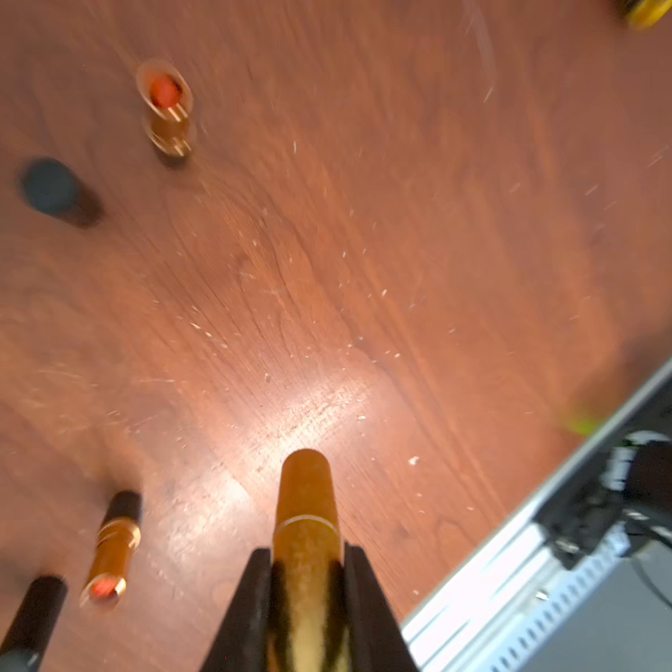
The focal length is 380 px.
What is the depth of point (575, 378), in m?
0.321
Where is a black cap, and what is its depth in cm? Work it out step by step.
Position in the image: (47, 180)
Endpoints: (31, 206), (68, 169)
Size in the image = √((68 − 31)² + (206 − 169)²) = 52 px
True size ≈ 2.0 cm
Distance = focal length × true size ÷ size in the image = 380 × 2.0 ÷ 52 = 14.6 cm
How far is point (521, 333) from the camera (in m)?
0.294
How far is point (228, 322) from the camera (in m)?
0.223
